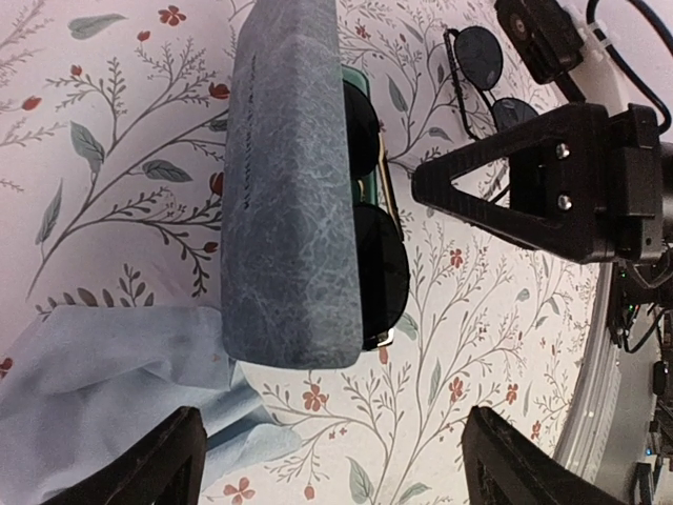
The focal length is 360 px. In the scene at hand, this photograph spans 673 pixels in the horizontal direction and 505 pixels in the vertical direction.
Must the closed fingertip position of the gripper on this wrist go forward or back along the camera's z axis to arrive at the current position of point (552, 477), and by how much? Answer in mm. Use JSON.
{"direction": "back", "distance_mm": 40}

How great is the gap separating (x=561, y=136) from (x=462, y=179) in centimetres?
14.0

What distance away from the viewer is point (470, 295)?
23.7cm

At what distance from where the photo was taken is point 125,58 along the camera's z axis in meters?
0.144

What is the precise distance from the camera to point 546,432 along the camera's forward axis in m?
0.266

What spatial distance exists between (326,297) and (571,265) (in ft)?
1.261

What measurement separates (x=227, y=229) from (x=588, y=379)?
432 mm

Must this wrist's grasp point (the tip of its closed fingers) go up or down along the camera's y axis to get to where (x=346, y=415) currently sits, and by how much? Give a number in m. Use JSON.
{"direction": "down", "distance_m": 0.033}

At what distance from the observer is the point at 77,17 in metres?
0.131

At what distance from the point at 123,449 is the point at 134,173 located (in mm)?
117

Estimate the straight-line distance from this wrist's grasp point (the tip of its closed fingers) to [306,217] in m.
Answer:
0.060

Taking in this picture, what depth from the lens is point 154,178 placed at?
14.4 centimetres

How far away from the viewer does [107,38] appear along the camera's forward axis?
13.9cm

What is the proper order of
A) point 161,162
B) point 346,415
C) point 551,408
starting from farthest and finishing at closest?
point 551,408 → point 346,415 → point 161,162

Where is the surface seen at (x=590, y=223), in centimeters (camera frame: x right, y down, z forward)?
(10.2, -1.0, 11.7)

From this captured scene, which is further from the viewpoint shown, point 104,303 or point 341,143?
point 104,303

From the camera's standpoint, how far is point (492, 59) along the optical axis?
26.7cm

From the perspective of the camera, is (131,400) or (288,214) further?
(131,400)

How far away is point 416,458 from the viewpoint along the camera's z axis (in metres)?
0.185

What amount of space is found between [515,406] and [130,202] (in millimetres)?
296

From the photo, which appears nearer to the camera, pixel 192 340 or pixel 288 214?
pixel 288 214

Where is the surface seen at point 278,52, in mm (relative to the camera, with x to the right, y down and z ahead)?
(-18, -63, 102)

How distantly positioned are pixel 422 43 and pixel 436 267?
204 mm

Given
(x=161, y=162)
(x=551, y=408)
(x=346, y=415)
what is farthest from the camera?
(x=551, y=408)

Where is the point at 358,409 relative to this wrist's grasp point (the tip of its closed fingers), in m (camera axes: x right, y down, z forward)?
(0.012, 0.032, 0.079)

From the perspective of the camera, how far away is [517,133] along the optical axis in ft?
0.416

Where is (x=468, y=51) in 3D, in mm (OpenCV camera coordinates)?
(125, -182, 282)
